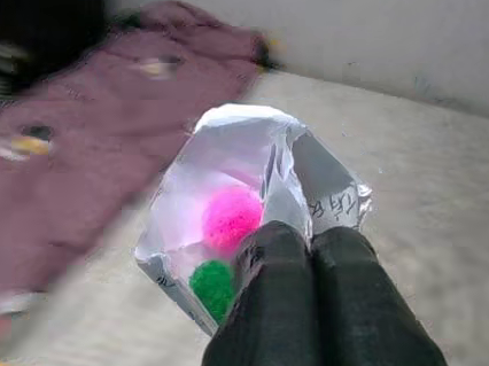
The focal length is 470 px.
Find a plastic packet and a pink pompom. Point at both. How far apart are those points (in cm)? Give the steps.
Plastic packet: pixel (257, 153), depth ≈ 12.9 cm
Pink pompom: pixel (234, 211), depth ≈ 12.5 cm
Offset across the image ≈ 1.7 cm
Depth offset = 12.9 - 12.5 = 0.4 cm
Straight-line distance = sqrt(offset across the image^2 + depth offset^2) = sqrt(1.7^2 + 0.4^2) = 1.7 cm
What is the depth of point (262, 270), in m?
0.07
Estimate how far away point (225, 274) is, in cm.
12.1
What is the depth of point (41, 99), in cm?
96.0
